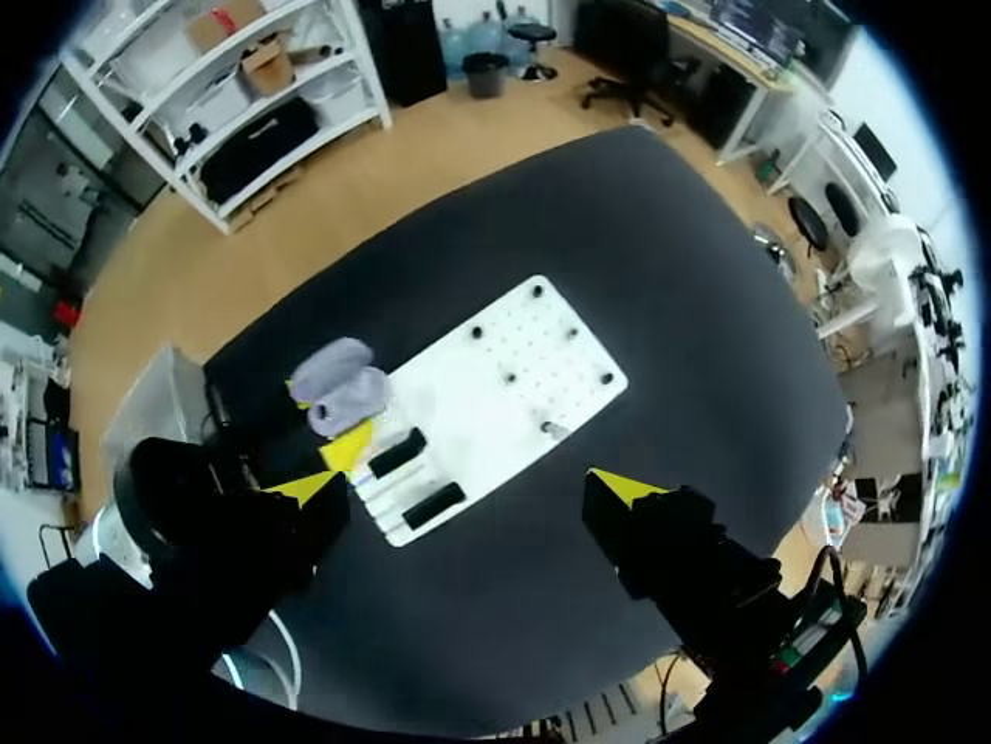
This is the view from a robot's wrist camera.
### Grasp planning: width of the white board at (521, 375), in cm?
Roughly 16.0 centimetres

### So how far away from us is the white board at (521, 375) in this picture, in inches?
Roughly 13.1 inches

